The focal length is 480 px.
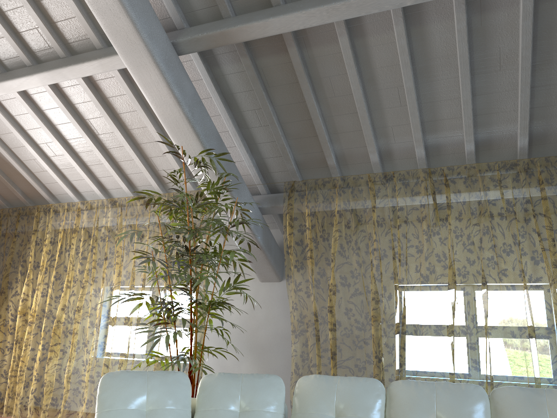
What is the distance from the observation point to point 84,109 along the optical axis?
16.4ft

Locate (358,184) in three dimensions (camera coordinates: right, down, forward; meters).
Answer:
(1.86, -0.57, 11.29)

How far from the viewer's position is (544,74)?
3.72 m

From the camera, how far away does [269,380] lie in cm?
265

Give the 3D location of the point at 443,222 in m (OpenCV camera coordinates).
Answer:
(3.53, 0.30, 10.36)

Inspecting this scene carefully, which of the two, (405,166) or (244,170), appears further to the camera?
(244,170)

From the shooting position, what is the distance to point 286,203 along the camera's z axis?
39.0 feet

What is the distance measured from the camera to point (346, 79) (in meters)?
4.10

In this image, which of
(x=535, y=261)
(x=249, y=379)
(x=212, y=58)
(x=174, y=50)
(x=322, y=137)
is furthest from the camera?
(x=535, y=261)

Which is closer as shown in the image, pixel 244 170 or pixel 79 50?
pixel 79 50

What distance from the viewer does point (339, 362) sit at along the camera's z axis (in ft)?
33.7

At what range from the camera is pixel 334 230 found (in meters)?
16.4

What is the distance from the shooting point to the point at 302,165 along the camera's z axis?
498 cm

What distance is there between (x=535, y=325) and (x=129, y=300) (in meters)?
8.05

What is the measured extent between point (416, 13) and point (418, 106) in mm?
837

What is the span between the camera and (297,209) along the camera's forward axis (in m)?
11.8

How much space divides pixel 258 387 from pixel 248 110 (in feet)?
8.99

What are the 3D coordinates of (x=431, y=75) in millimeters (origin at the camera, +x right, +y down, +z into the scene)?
(1238, -1084, 3914)

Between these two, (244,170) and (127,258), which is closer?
(244,170)

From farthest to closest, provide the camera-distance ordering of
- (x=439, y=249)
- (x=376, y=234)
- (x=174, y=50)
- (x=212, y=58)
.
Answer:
1. (x=376, y=234)
2. (x=439, y=249)
3. (x=212, y=58)
4. (x=174, y=50)

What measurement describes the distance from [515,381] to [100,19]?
28.9 ft

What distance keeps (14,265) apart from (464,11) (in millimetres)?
16213

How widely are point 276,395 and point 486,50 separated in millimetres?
2927
